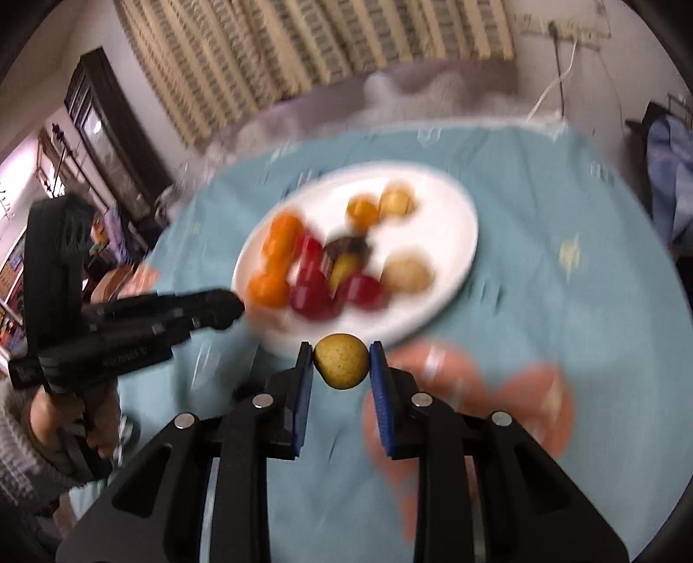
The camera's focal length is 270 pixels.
Question: Say the depth of the spot at (159, 283).
Answer: Approx. 39.8 centimeters

Question: The spot at (497, 313): more than 32 centimeters from the lens or not?
Answer: No

Question: Tell me how far into the scene the spot at (391, 402) sits, measured from the camera.
Answer: Approx. 7.8 centimeters

Question: Range to the spot at (331, 206)?
Answer: Approx. 33.6 centimeters

Question: Which object, the spot at (385, 155) or the spot at (421, 396), has more distance to the camera?
Answer: The spot at (385, 155)

Question: Give me the range from the camera to the spot at (323, 185).
Answer: Approx. 34.2 centimeters

